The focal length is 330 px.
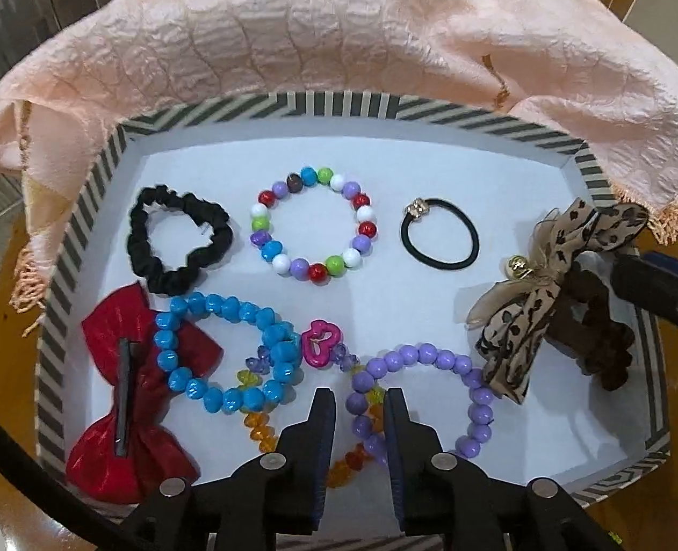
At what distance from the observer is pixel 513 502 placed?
5.7 cm

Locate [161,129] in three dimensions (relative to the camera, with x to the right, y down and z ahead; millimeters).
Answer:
(-118, -99, 181)

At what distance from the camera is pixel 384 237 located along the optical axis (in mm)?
174

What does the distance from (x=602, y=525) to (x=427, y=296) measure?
0.19m

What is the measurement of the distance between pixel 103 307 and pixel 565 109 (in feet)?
1.14

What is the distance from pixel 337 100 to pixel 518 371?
0.571 ft

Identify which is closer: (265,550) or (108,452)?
(265,550)

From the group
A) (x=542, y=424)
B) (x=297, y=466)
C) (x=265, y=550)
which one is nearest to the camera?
(x=265, y=550)

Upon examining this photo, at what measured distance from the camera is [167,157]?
0.20m

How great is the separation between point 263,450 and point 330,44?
0.22 m

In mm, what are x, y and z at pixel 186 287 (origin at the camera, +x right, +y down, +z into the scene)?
(-77, 4, 153)

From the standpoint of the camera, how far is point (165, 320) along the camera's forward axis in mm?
132

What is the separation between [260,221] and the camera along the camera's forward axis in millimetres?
167

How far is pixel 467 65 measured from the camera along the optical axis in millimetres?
195

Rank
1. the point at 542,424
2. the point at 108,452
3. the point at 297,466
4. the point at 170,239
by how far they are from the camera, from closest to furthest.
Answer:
the point at 297,466 → the point at 108,452 → the point at 542,424 → the point at 170,239

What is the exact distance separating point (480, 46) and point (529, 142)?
0.08 metres

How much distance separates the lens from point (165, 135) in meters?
0.18

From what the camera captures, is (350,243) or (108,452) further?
(350,243)

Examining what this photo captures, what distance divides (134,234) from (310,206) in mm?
101

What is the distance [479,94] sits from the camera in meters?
0.21

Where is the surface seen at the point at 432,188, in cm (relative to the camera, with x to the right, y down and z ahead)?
(5.6, -5.4, 18.9)

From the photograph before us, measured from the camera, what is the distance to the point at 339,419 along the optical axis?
135 mm

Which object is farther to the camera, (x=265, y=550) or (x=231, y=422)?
(x=231, y=422)
